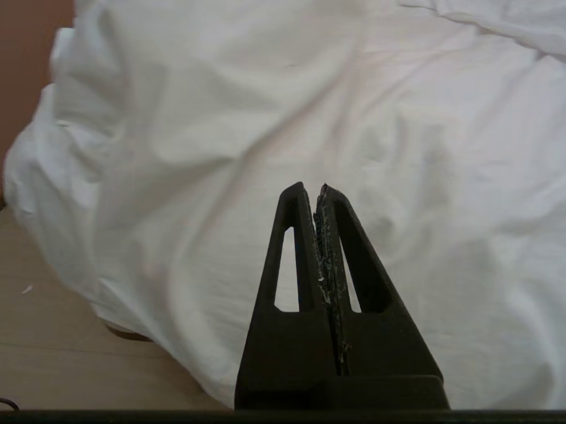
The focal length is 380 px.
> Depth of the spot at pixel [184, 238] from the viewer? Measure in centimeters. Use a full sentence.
From the viewpoint of this photo, the spot at pixel [184, 238] is 30.1 centimeters away.
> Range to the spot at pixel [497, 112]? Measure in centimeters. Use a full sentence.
From the lens, the spot at pixel [497, 112] is about 34.8 centimeters away.
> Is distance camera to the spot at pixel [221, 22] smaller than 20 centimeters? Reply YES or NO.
NO.
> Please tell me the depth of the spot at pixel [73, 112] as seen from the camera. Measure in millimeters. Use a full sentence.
The distance from the camera to the spot at pixel [73, 112] is 358 millimeters.
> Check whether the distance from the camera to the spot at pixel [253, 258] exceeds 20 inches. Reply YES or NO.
NO.
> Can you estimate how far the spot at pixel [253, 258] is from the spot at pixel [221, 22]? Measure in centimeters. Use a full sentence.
Taking depth into account, the spot at pixel [221, 22] and the spot at pixel [253, 258] are 17.6 centimeters apart.
